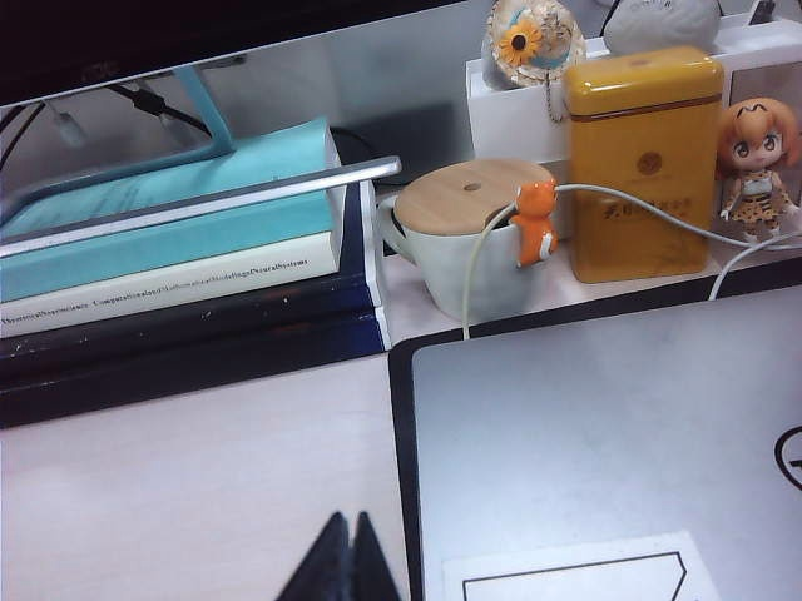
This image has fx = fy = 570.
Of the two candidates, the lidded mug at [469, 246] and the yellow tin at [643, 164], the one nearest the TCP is the lidded mug.
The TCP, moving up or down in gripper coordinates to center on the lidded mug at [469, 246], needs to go 6.7 cm down.
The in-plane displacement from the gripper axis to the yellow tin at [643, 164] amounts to 14.6 cm to the right and 3.1 cm down.
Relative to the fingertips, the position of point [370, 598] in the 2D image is lower.
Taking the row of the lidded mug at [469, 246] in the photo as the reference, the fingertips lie below it.
